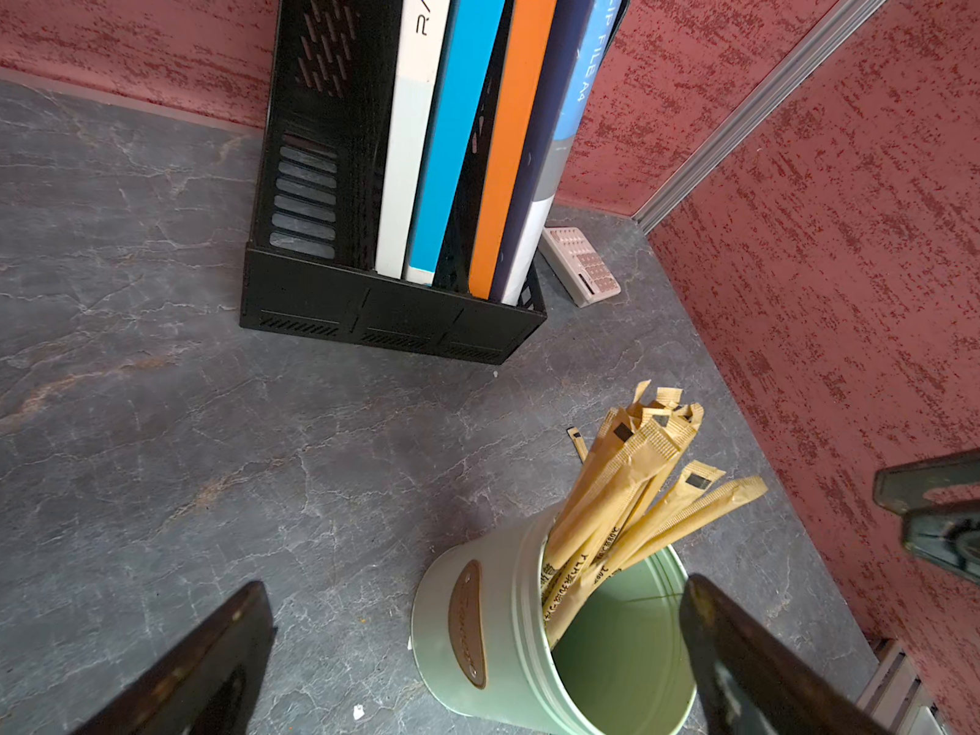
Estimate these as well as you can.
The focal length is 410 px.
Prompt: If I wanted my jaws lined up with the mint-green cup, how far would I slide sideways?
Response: Should be 76 millimetres right.

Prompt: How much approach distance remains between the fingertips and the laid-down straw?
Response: It's 72 millimetres.

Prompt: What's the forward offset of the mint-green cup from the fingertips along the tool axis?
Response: 68 millimetres.

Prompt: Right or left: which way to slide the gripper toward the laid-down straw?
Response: The answer is right.

